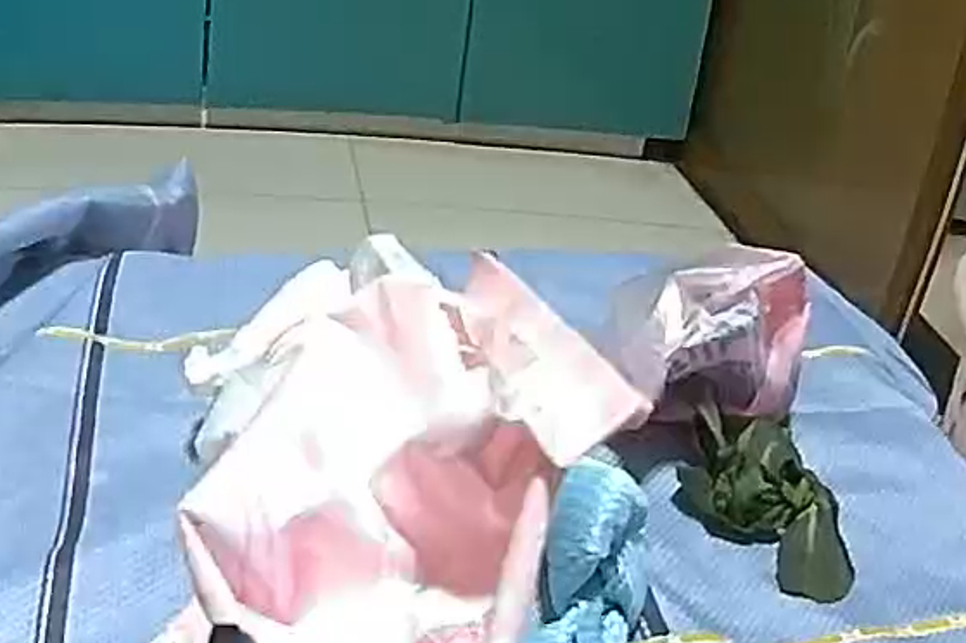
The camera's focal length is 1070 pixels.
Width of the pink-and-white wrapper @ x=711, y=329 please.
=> About 4.8 cm
